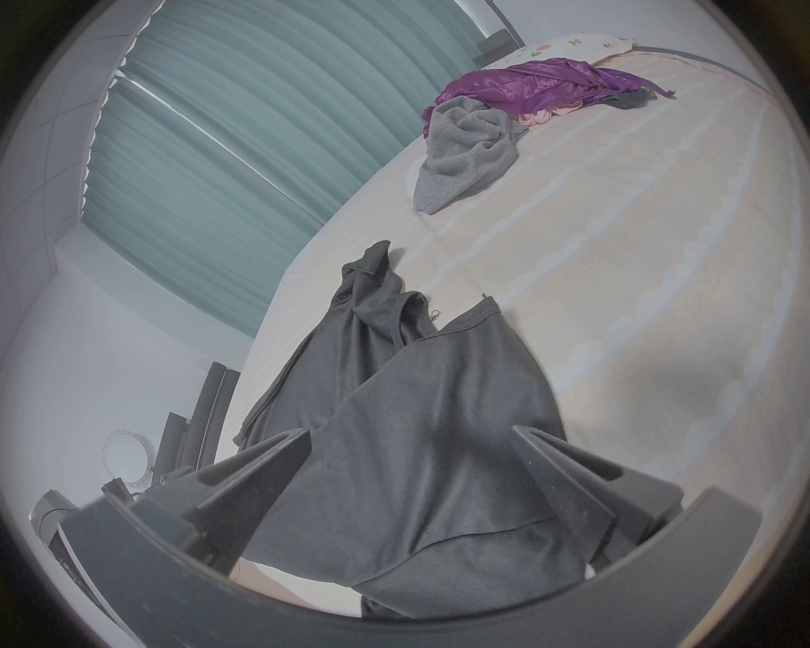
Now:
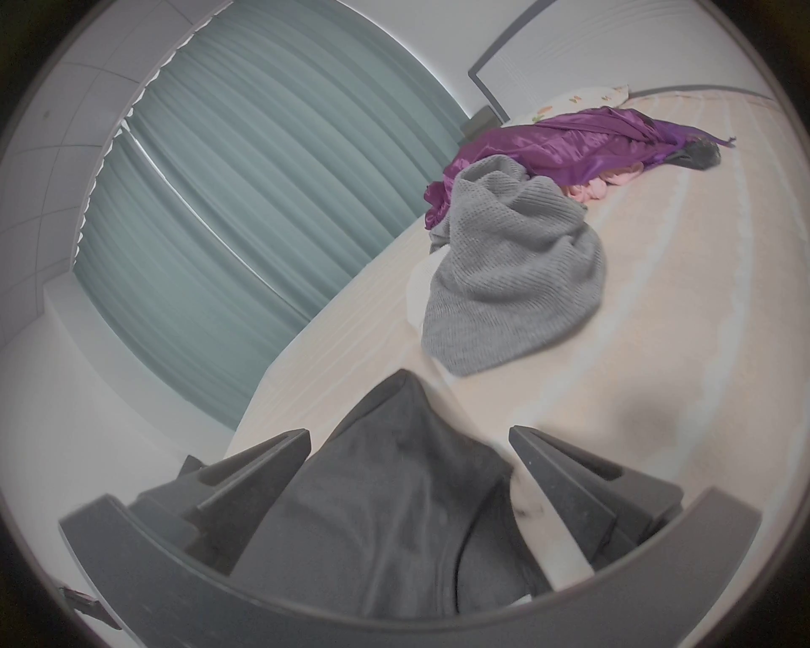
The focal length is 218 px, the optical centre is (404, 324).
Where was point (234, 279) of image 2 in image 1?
[250, 191]
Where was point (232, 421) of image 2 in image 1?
[251, 330]
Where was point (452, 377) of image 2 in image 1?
[427, 215]
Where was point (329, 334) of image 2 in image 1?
[348, 223]
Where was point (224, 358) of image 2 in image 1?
[243, 267]
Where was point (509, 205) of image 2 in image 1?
[458, 126]
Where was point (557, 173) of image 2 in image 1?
[511, 105]
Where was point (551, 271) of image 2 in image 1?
[469, 156]
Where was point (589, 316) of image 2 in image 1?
[495, 180]
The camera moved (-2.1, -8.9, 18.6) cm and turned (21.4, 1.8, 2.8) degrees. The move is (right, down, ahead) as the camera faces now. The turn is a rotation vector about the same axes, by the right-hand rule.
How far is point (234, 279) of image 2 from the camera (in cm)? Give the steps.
Match in image 1: (250, 191)
Lens distortion: too large to triangulate
Estimated depth ≈ 121.3 cm
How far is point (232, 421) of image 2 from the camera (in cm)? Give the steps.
Match in image 1: (251, 330)
Lens distortion: too large to triangulate
Estimated depth ≈ 170.2 cm
